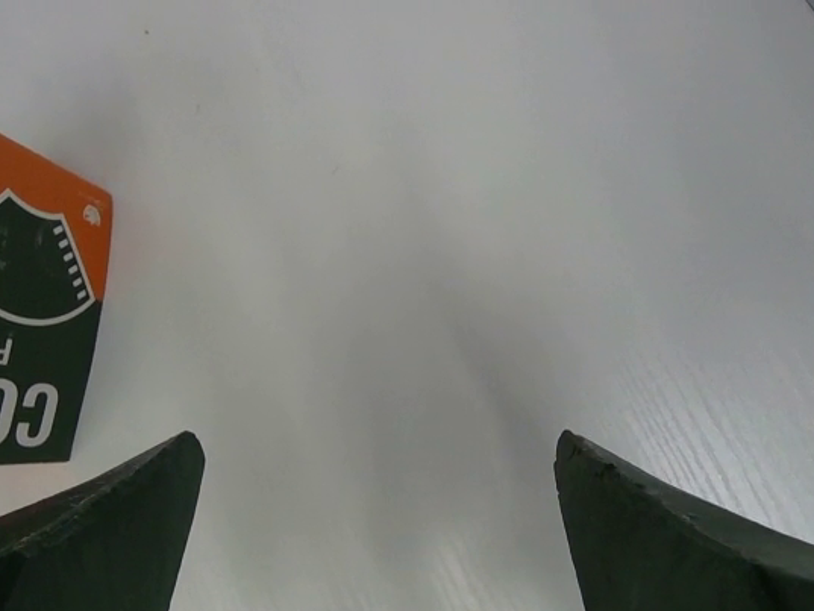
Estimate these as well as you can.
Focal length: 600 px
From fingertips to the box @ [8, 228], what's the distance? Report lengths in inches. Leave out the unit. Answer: 7
